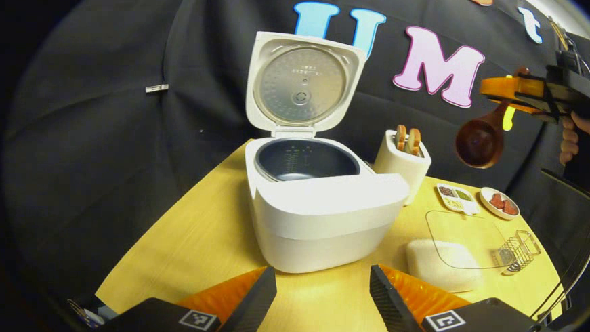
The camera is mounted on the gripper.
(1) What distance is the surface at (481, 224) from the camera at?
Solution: Approximately 0.462 m.
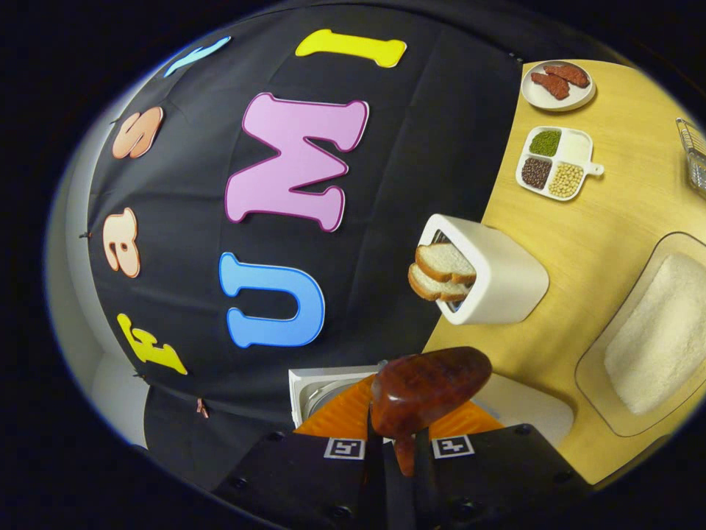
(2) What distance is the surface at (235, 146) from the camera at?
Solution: Approximately 0.460 m.
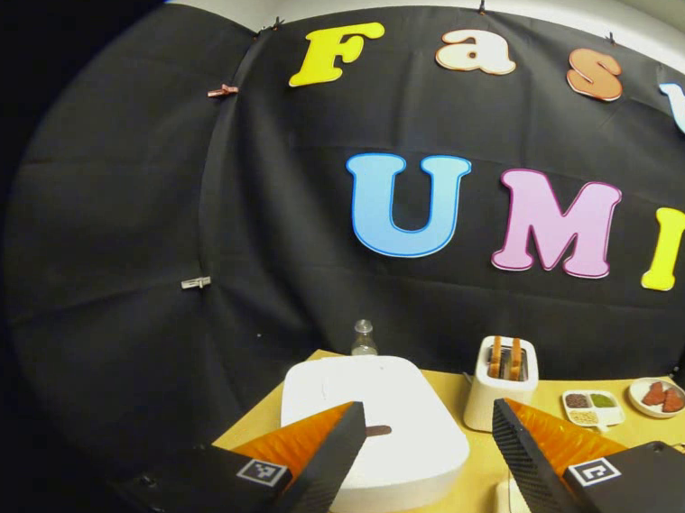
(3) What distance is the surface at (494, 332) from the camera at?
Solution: Approximately 0.683 m.
